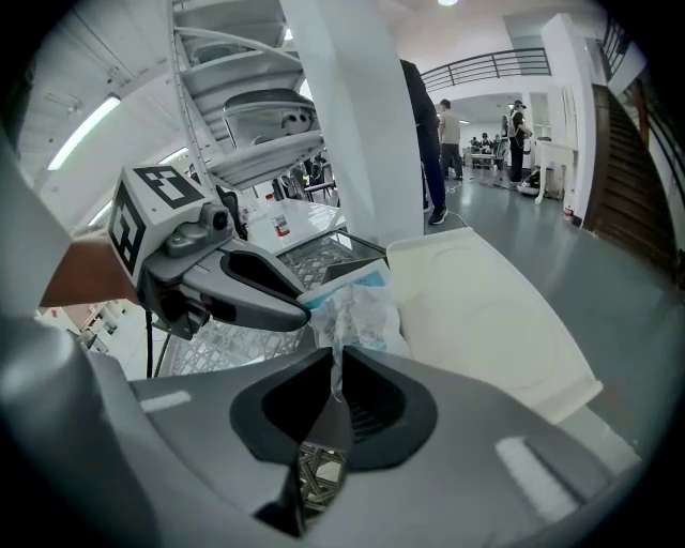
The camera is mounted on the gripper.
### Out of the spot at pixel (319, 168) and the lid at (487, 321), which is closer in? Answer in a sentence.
Of the two, the spot at pixel (319, 168) and the lid at (487, 321), the one nearest the camera is the lid at (487, 321).

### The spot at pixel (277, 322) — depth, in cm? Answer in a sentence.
The spot at pixel (277, 322) is at a depth of 11.5 centimeters.

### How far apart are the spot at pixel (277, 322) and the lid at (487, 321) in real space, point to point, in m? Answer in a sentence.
The actual distance between the spot at pixel (277, 322) and the lid at (487, 321) is close to 0.178 meters.

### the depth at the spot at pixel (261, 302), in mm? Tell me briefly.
The depth of the spot at pixel (261, 302) is 110 millimeters.

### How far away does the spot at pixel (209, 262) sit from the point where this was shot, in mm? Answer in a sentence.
In camera coordinates, the spot at pixel (209, 262) has a depth of 108 millimeters.

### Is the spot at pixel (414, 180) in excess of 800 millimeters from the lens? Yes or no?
no

